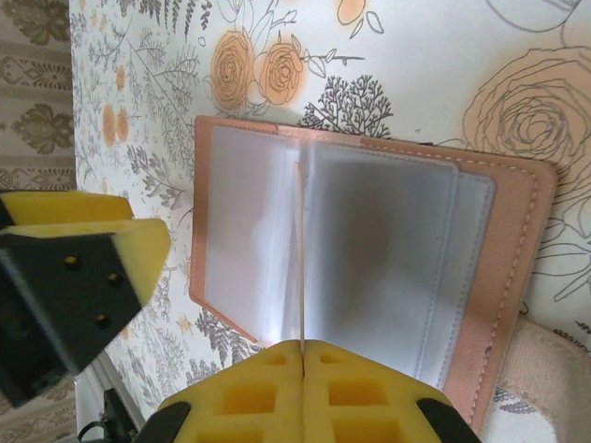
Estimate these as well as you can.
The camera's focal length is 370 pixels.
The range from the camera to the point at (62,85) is 0.497 meters.
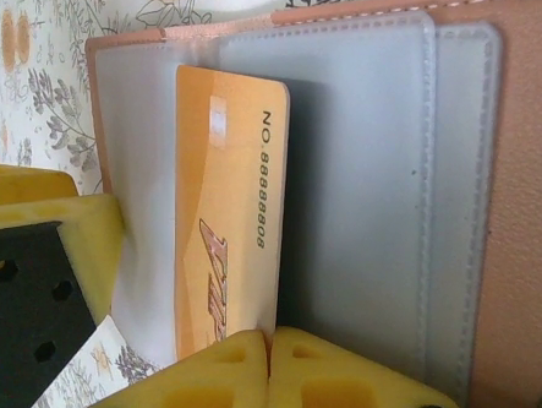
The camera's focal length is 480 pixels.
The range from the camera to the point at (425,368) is 0.077 meters.
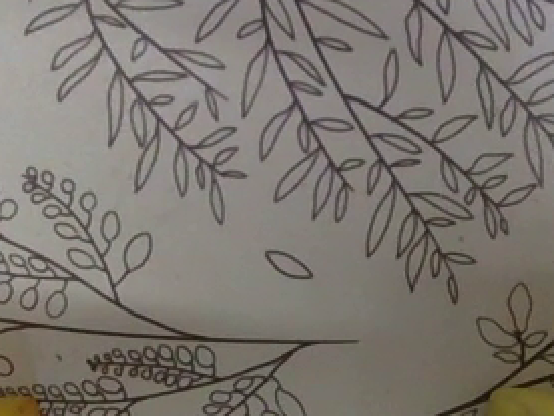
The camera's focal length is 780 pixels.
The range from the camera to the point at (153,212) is 0.089 meters.
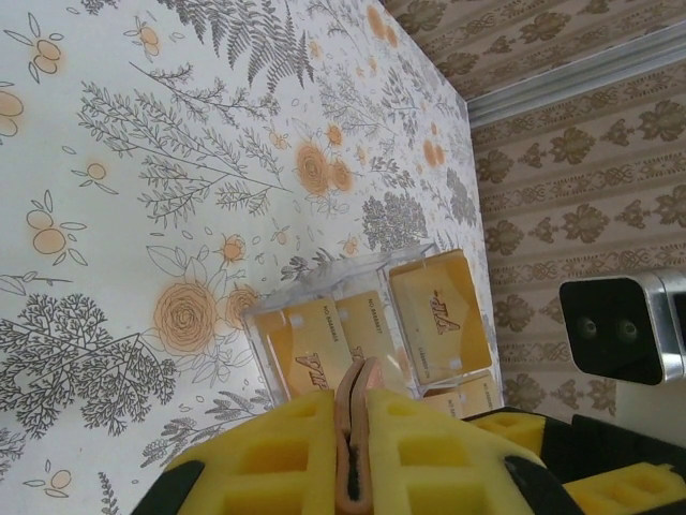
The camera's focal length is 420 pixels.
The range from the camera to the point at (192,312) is 0.239 meters.
